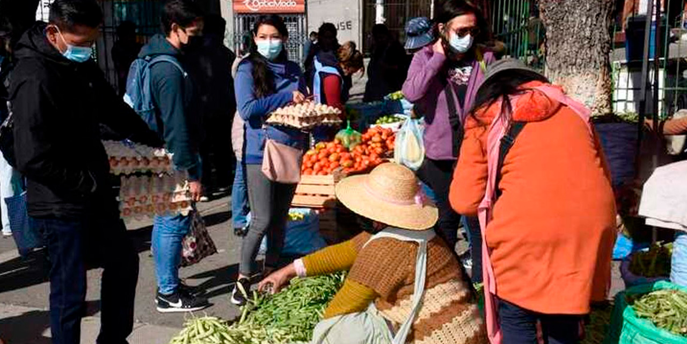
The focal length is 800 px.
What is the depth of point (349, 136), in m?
7.562
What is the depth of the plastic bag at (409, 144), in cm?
513.3
